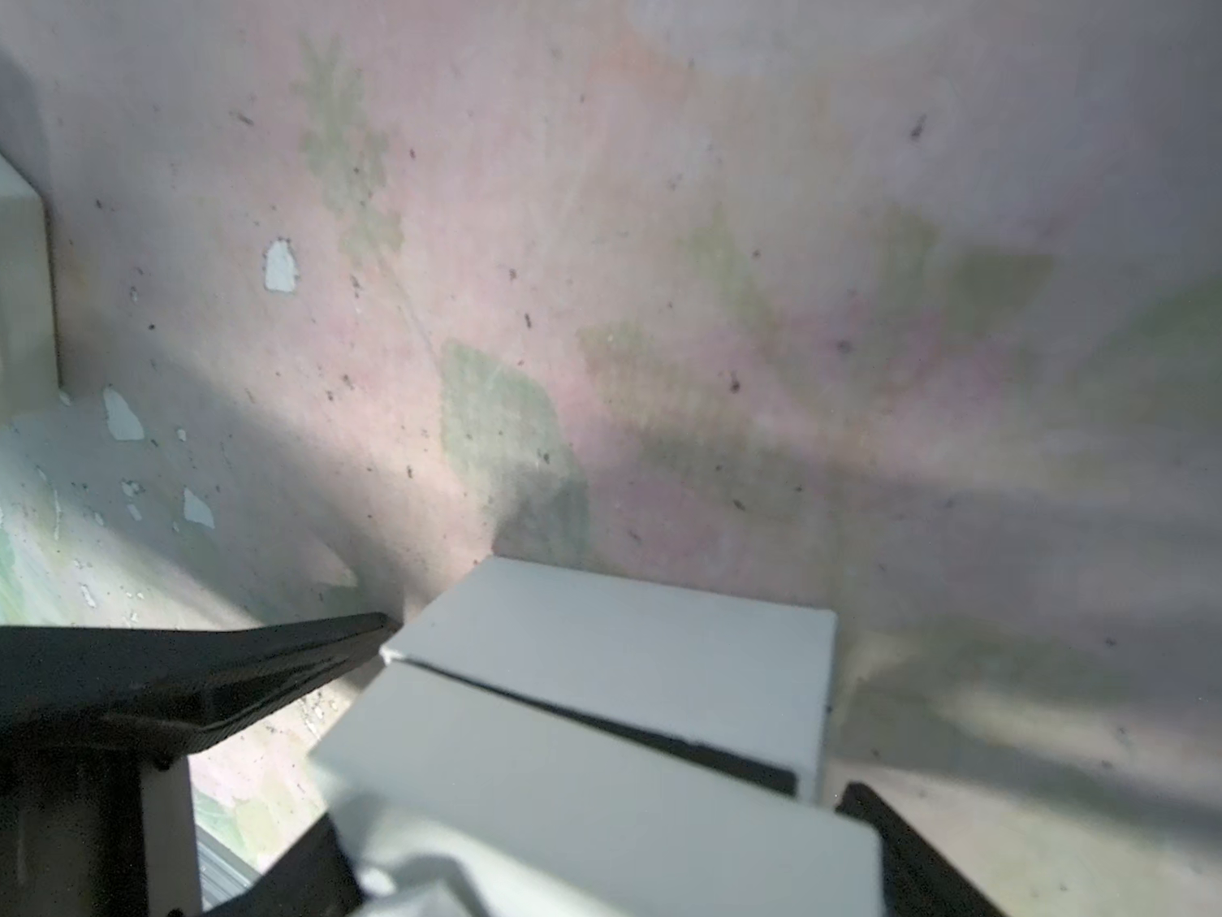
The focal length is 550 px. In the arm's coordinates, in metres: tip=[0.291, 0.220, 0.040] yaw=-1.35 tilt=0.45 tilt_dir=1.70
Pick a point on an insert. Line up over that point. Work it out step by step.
Insert: pixel (604, 822)
Going straight down, the gripper lands at: (653, 695)
Gap right in the picture ≈ 0.010 m (measured in the arm's xy plane; from this camera angle, the point appears left of the landing spot)
Gap up in the picture ≈ 0.027 m (measured in the arm's xy plane; from this camera angle, the point appears below the landing spot)
Picture right, in the arm's axes = (cos(yaw), sin(yaw)) = (cos(-1.35), sin(-1.35)) = (0.219, -0.976)
Picture up, in the arm's axes = (-sin(yaw), cos(yaw)) = (0.976, 0.219)
Move = gap right · picture right + gap up · picture up = 0.010 · (0.219, -0.976) + 0.027 · (0.976, 0.219) = (0.029, -0.004) m
Target = tip + move = (0.291, 0.220) + (0.029, -0.004) = (0.320, 0.216) m
Length of the move = √(0.029² + (-0.004)²) = 0.029 m
Lined up already (within 0.02 m)? 0.029 ≥ 0.02, so no
